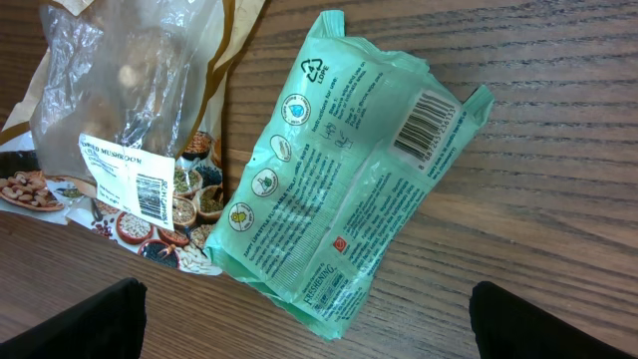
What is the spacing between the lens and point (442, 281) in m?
0.147

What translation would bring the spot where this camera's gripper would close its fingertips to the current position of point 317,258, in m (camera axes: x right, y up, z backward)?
(0.001, 0.000, -0.044)

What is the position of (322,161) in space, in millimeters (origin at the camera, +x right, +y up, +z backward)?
(3, 7, -133)

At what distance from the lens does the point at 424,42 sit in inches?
5.27

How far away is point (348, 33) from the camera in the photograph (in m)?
0.143

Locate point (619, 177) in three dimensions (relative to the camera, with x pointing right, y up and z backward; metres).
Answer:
(0.113, 0.000, -0.119)

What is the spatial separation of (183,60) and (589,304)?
0.198m

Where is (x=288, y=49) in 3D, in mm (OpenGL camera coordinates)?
(-13, 61, -153)

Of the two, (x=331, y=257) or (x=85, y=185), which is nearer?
(x=331, y=257)

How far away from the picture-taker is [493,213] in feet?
0.443

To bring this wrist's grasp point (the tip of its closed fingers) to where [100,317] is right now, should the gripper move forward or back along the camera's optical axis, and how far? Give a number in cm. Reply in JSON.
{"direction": "back", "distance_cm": 2.0}

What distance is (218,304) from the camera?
0.192 m

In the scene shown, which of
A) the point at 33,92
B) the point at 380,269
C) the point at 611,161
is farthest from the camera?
the point at 33,92

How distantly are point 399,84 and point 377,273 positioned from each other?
89 mm

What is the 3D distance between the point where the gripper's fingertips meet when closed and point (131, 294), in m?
0.051

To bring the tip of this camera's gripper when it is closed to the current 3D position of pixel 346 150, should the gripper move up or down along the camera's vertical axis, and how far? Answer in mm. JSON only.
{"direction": "up", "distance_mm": 46}

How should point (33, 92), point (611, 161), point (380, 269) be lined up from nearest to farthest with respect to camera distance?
point (611, 161) → point (380, 269) → point (33, 92)

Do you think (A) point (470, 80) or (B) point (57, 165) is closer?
(A) point (470, 80)

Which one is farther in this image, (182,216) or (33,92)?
(33,92)

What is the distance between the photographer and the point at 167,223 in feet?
0.524

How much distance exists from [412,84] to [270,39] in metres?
0.074

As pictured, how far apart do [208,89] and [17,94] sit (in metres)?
0.173

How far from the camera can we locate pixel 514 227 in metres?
0.133

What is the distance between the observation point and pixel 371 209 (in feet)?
0.419

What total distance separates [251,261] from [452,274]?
0.090 m

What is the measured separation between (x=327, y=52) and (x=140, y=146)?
0.308 feet

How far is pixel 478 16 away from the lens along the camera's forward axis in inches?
4.96
